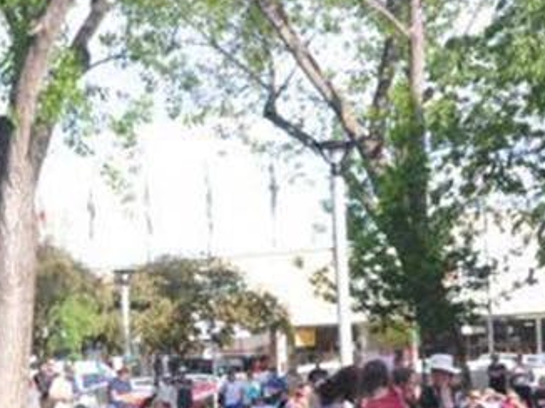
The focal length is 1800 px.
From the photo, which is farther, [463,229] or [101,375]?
[101,375]

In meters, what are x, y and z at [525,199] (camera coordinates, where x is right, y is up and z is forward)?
(4.34, 0.08, 30.69)

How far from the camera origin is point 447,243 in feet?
106

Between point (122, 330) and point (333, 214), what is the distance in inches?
1645

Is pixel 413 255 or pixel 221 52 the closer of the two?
pixel 413 255

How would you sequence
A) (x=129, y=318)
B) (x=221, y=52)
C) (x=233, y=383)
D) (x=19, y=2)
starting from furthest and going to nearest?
(x=129, y=318)
(x=221, y=52)
(x=233, y=383)
(x=19, y=2)

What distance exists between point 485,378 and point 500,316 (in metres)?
30.5

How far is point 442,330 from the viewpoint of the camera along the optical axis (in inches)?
1290

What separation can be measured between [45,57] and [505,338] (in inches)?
2010

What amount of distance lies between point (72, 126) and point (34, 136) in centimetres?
99

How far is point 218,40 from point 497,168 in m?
12.4

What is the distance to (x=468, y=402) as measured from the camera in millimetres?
22177

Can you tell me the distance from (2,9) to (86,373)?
2608 cm

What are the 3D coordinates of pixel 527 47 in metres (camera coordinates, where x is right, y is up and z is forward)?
(3.92, 2.41, 27.60)

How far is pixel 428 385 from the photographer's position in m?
19.6

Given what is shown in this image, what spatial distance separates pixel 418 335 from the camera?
113 ft

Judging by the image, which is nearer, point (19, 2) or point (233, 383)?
point (19, 2)

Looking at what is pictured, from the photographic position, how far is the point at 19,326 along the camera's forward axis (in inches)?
1152

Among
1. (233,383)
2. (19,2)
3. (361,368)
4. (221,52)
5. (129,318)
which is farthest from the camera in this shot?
(129,318)

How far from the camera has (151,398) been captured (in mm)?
32241

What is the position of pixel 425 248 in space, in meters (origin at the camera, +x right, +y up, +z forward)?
(2.71, -0.78, 31.86)

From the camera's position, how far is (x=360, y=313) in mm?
37133

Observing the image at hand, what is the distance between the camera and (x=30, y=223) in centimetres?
2944
